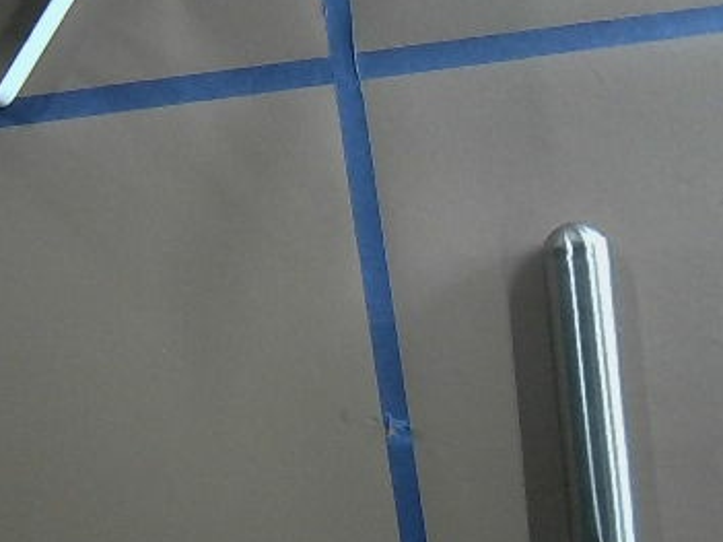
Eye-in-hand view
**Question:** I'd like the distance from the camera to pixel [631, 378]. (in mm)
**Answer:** 357 mm.

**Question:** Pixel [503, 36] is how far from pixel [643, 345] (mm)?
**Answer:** 126 mm.

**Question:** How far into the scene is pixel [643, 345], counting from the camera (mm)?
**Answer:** 358 mm.

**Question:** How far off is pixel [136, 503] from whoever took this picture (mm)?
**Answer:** 351 mm.

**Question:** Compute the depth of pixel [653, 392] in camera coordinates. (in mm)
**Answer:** 358 mm.

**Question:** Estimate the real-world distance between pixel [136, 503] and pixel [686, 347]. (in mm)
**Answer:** 214 mm.

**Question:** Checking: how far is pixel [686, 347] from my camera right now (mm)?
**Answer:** 358 mm.

